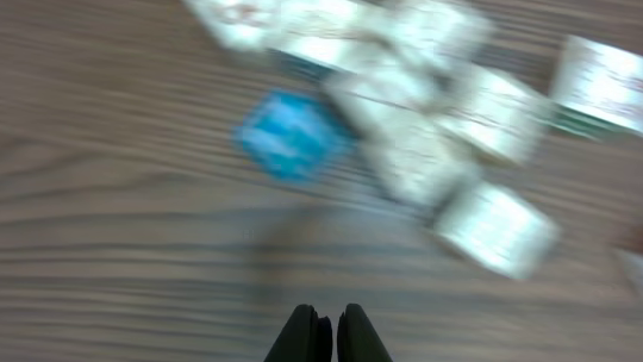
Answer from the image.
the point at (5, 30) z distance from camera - 196 mm
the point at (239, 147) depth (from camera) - 192 mm
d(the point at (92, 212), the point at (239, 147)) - 81 mm
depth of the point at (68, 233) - 192 mm
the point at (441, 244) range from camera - 189 mm
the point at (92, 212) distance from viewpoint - 192 mm
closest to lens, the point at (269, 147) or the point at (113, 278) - the point at (269, 147)
